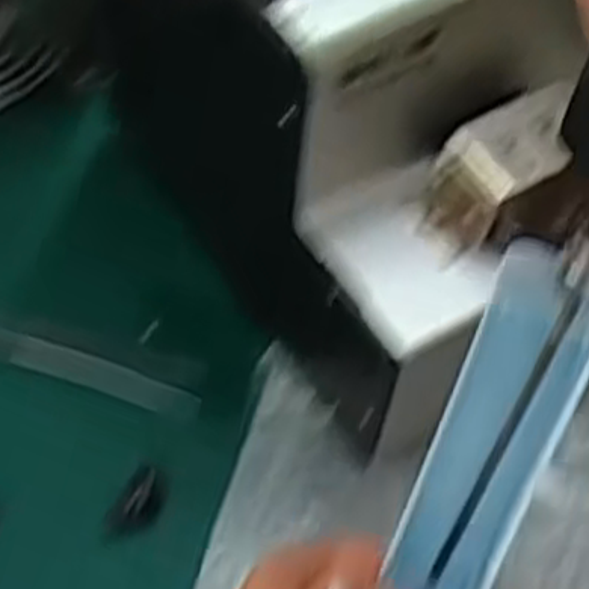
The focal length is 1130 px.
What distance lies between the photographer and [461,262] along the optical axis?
1.089 ft

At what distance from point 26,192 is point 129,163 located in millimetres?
46

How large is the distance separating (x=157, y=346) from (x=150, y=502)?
0.061m

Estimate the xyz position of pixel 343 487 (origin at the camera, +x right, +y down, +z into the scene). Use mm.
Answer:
(16, 63, 370)

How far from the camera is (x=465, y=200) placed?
33.2cm

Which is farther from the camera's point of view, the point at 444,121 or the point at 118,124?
the point at 118,124

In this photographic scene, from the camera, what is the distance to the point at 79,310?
484 mm

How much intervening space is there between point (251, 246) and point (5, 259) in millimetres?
106

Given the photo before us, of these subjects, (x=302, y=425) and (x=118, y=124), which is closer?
(x=302, y=425)

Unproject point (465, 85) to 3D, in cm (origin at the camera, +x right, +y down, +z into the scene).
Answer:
(5.3, -6.4, 35.1)

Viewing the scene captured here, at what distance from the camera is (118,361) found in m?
0.394

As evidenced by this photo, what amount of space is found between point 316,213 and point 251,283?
5.95 inches

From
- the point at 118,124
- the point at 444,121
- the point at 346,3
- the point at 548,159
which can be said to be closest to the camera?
the point at 346,3

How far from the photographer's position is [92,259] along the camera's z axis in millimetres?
479

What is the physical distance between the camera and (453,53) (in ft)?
1.093

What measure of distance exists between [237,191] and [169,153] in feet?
0.105

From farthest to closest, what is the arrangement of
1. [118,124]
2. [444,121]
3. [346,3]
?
[118,124] → [444,121] → [346,3]

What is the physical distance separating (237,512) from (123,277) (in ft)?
0.497

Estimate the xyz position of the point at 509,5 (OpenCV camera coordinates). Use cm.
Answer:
(6.0, -8.1, 32.1)

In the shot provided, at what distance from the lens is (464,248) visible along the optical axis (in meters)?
0.333

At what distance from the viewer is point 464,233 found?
13.08 inches

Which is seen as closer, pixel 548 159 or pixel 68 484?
pixel 548 159

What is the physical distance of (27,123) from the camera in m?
0.453
